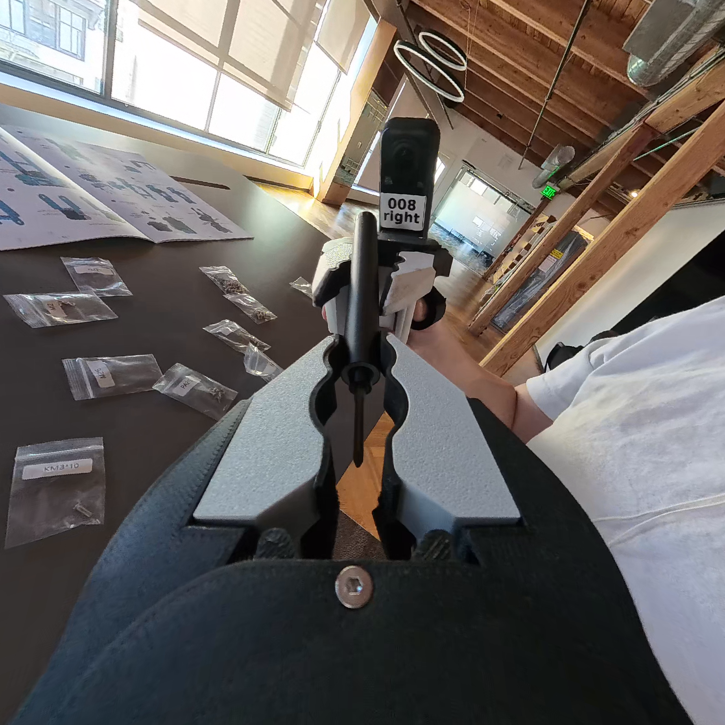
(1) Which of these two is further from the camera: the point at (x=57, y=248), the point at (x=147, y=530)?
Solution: point at (x=57, y=248)
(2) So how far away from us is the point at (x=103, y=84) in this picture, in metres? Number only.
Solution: 2.99
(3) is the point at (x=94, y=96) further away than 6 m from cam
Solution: No.
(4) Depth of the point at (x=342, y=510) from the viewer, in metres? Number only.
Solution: 1.50
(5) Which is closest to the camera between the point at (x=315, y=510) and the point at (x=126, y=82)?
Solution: point at (x=315, y=510)
